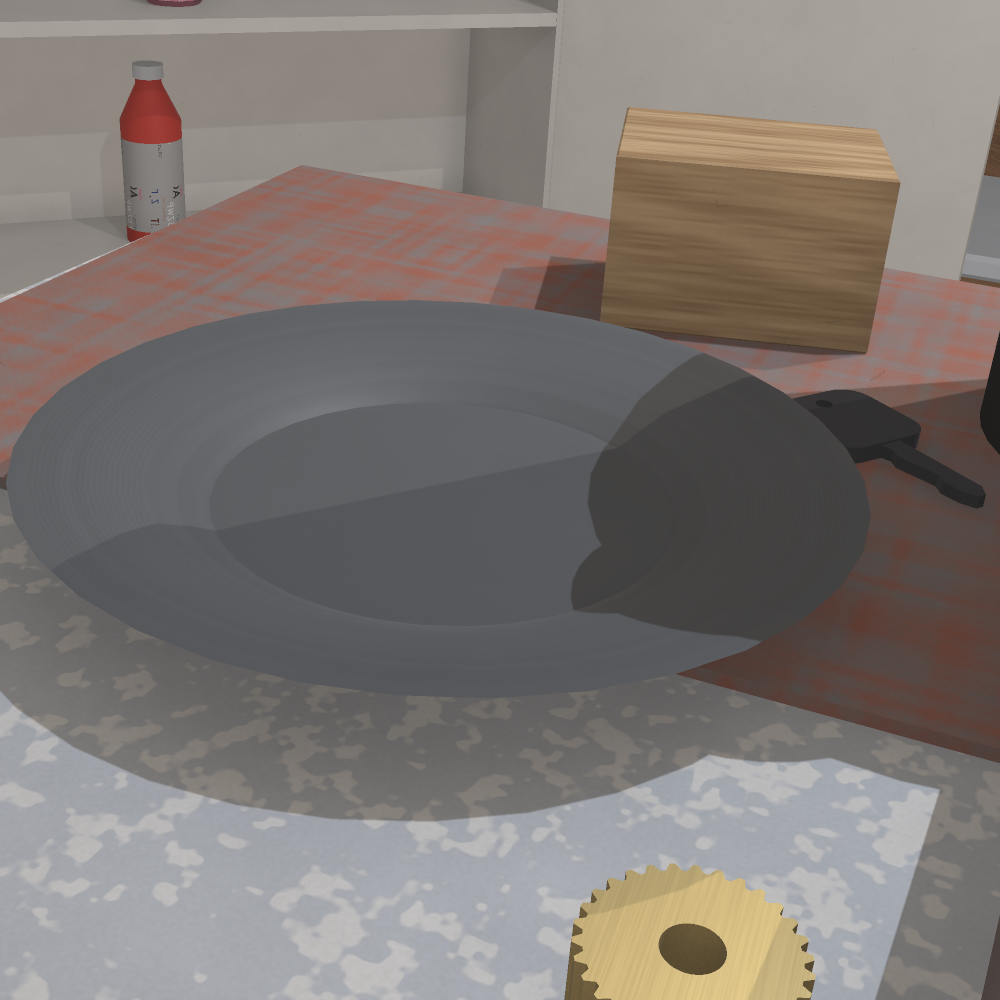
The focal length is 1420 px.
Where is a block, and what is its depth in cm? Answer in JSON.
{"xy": [748, 229], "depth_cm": 34.3}
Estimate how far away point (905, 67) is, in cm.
130.5
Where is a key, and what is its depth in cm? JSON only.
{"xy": [886, 440], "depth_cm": 30.0}
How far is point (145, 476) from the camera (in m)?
0.253
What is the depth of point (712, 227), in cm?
34.3
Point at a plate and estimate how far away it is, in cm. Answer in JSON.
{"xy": [438, 498], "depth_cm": 26.5}
